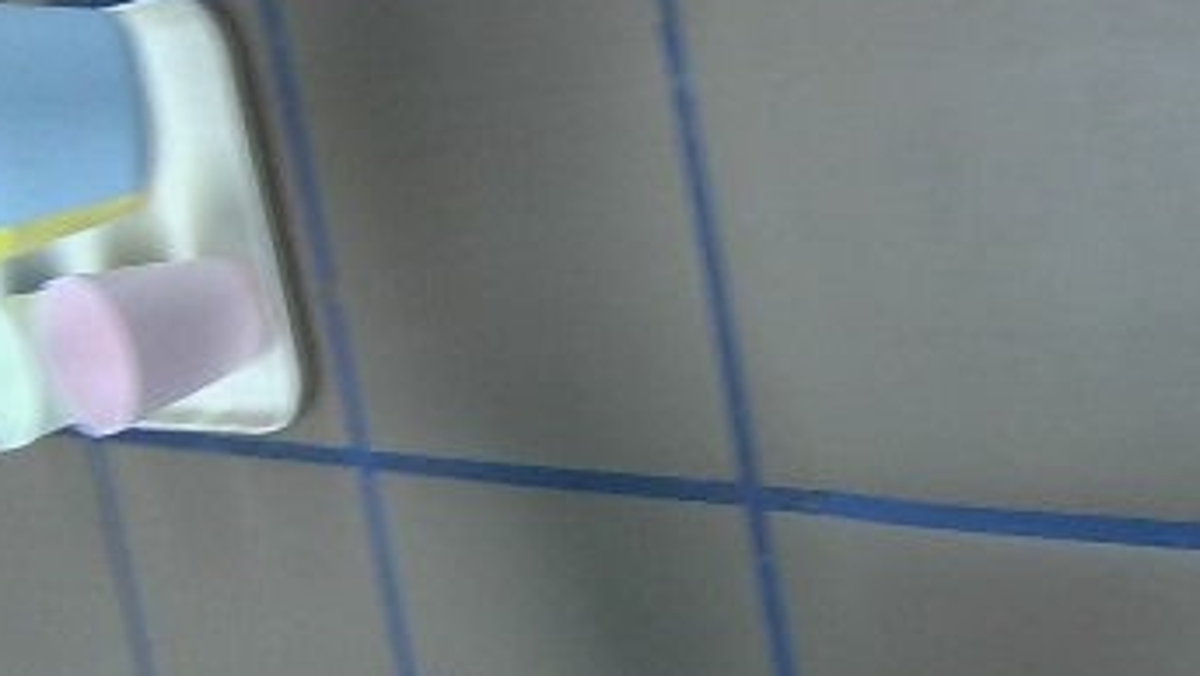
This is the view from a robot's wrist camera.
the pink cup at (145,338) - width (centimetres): 7
